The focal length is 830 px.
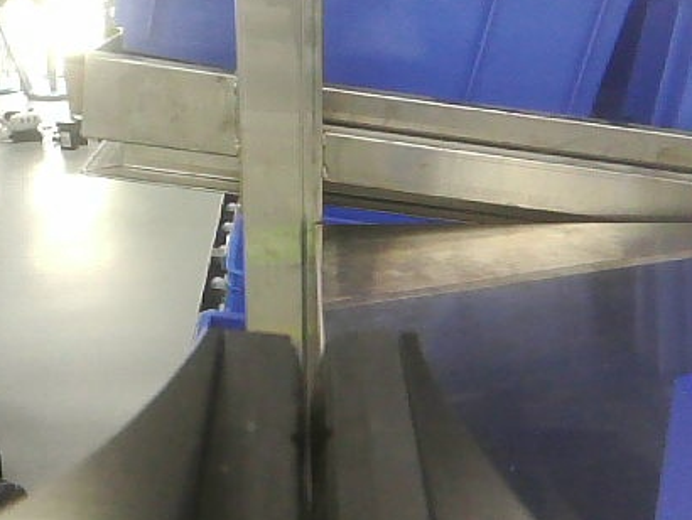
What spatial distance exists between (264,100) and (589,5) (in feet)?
1.016

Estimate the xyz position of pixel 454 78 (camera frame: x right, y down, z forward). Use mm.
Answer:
(93, -155, 715)

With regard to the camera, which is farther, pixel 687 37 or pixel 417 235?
pixel 687 37

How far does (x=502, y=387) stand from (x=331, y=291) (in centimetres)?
13.1

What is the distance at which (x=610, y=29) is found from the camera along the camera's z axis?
718 millimetres

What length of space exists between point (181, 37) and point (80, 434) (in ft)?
3.258

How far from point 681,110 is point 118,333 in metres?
1.345

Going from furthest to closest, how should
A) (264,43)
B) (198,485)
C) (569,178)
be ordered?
(569,178)
(264,43)
(198,485)

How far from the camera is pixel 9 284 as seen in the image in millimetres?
2015

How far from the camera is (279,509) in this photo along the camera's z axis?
0.082 m

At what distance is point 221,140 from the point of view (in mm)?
636

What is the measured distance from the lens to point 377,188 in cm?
63.0

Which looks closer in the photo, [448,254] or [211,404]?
[211,404]

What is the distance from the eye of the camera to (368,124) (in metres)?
0.633

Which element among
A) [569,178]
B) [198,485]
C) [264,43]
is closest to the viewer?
[198,485]

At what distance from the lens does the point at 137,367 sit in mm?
1666

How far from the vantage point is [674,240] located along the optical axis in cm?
61.4

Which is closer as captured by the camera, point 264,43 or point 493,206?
point 264,43

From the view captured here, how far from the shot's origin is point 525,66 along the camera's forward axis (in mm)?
720

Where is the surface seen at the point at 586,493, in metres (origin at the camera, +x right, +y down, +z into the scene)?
(0.094, 0.091, 0.349)

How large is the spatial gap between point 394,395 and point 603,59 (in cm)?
69.1

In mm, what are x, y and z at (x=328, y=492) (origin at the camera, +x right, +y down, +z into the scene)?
(-2, 22, 83)

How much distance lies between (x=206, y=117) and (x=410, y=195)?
16.7cm
